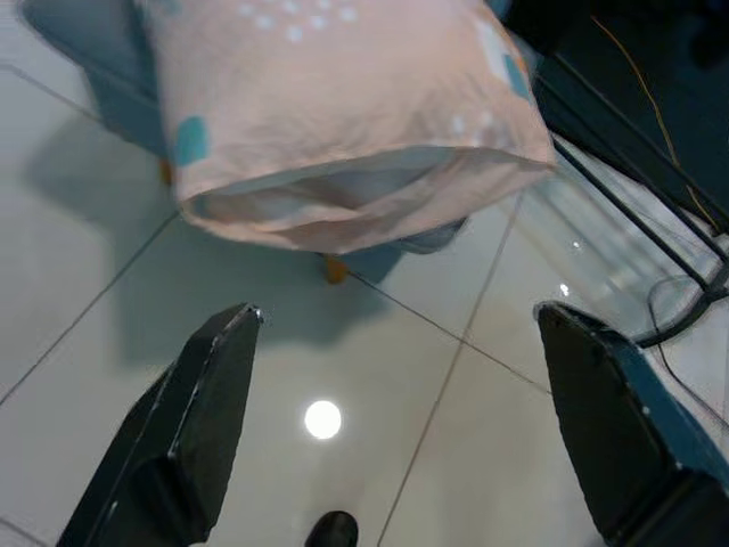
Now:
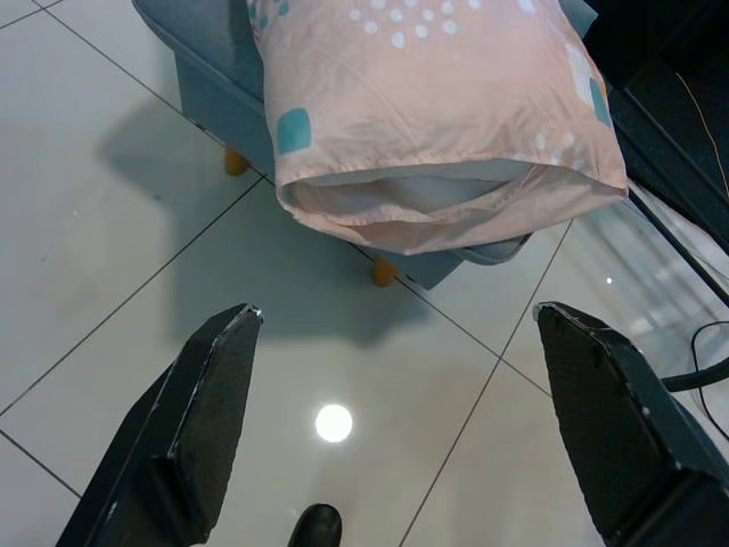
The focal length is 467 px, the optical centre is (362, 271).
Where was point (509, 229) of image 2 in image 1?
[441, 216]
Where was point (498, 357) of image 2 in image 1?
[459, 340]
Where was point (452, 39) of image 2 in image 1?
[352, 27]
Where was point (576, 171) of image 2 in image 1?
[499, 150]
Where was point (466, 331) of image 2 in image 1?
[426, 318]
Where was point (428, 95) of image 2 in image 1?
[332, 88]
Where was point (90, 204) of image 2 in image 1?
[19, 233]
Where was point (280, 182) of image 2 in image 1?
[183, 197]
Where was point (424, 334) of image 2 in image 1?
[384, 326]
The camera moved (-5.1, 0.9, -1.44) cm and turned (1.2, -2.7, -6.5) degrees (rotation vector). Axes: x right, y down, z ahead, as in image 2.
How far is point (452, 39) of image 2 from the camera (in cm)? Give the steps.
Match in image 1: (352, 27)
Lens distortion: small
Without the rotation = (352, 27) rotated by (-1.2, 2.7, 6.5) degrees = (401, 41)
Shift in x = 401 - 452 = -51 px
Pixels from centre = 401 - 362 = 39 px
Depth = (focal length · move right - pixels from centre · move ahead) / shift = (467 · (-5.1) - 39 · (-1.44)) / (-51) = (-2381.7 - (-56.16)) / (-51) = -2325.54 / (-51) = 45.6 cm
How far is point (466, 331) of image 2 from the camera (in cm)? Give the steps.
Match in image 1: (426, 318)
Lens distortion: small
Without the rotation = (426, 318) rotated by (-1.2, 2.7, 6.5) degrees = (442, 337)
Shift in x = 442 - 466 = -24 px
Pixels from centre = 442 - 362 = 80 px
Depth = (focal length · move right - pixels from centre · move ahead) / shift = (467 · (-5.1) - 80 · (-1.44)) / (-24) = (-2381.7 - (-115.2)) / (-24) = -2266.5 / (-24) = 94.4 cm
